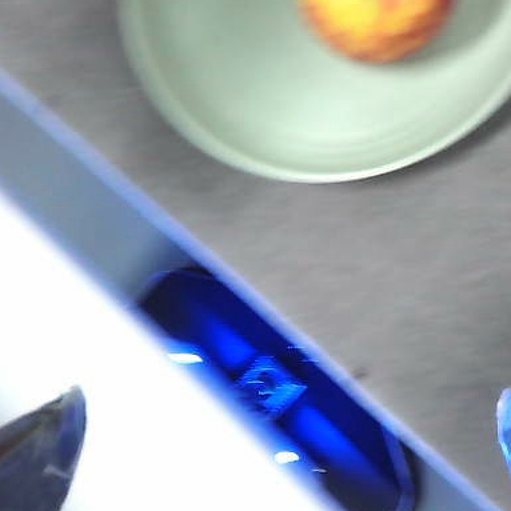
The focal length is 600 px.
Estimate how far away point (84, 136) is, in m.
0.321
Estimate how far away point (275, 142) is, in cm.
29.7
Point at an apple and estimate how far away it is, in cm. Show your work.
Position in the image: (376, 18)
Endpoints: (306, 17), (446, 17)
Size in the image = 446 - 306 = 140 px
Real size ≈ 5.8 cm
Depth = focal length * real size / size in the image = 600 * 5.8 / 140 = 24.9 cm
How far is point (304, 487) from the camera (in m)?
0.281
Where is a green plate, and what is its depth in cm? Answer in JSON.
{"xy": [223, 51], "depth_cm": 31.0}
